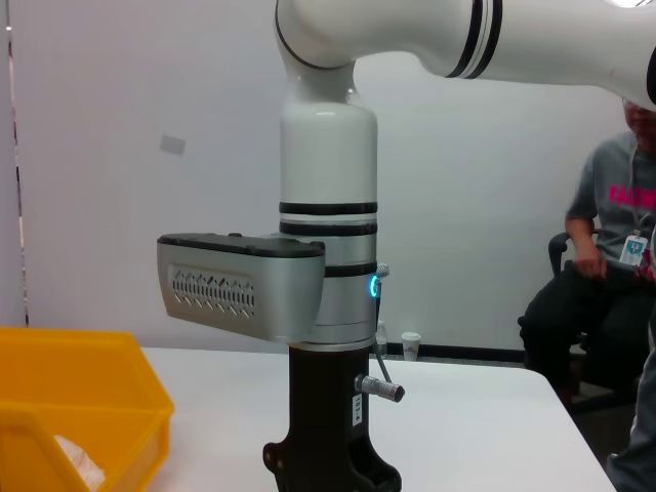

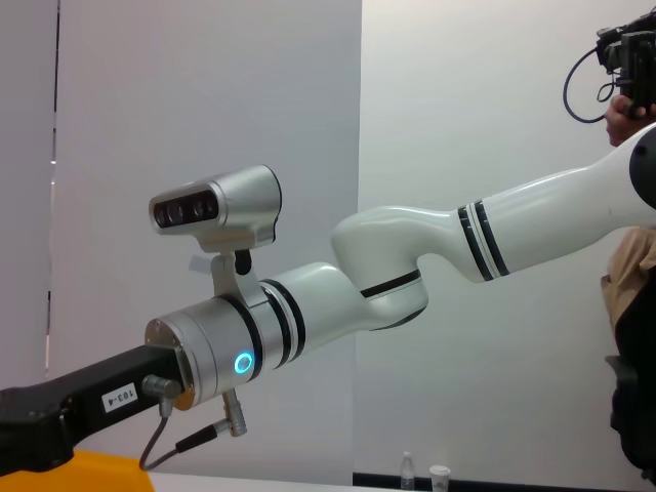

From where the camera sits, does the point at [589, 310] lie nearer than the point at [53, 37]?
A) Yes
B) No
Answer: B)
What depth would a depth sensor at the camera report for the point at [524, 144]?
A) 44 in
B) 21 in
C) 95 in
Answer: C)
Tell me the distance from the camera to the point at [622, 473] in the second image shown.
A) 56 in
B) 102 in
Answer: B)
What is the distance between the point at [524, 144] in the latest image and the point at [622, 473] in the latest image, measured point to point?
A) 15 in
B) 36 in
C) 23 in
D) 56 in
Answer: D)
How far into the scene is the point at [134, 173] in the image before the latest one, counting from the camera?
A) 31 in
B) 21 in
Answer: A)
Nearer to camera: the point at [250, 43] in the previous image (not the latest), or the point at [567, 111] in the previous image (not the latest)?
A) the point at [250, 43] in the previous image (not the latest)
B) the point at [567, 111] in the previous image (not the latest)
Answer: A)
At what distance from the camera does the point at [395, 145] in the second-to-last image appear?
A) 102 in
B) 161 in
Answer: A)
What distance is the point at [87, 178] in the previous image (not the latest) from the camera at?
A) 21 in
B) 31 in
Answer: B)
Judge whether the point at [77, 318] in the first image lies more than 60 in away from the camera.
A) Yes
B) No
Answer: B)
